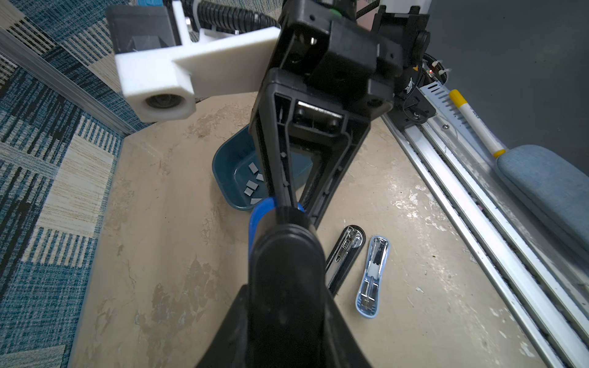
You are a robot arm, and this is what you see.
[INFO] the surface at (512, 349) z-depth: 23.5cm
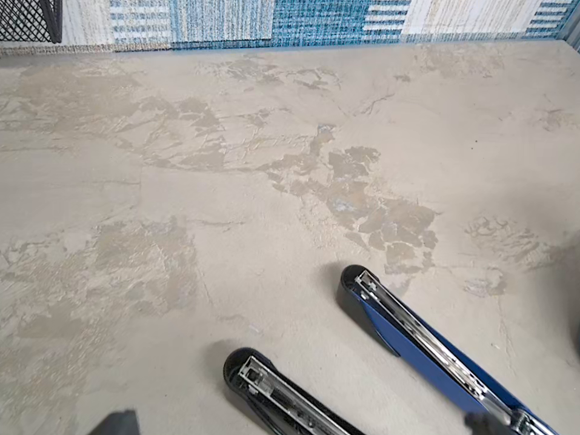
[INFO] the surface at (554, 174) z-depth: 45.9cm
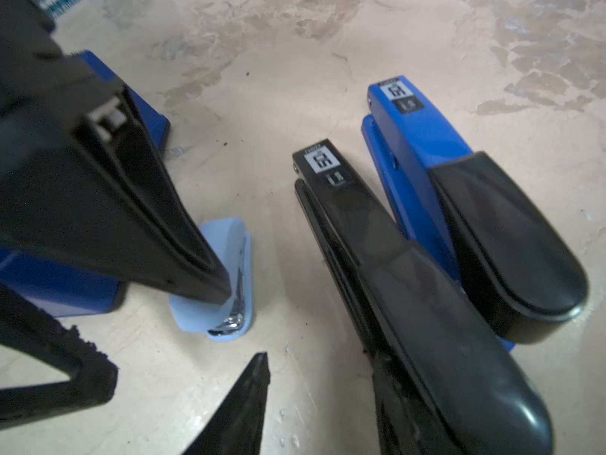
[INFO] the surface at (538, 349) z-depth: 11.1cm
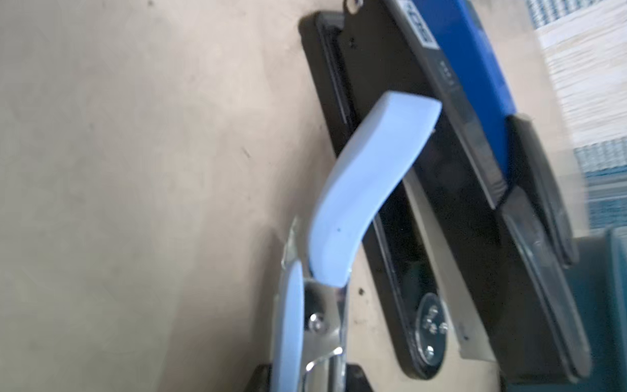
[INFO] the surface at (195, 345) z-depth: 8.1cm
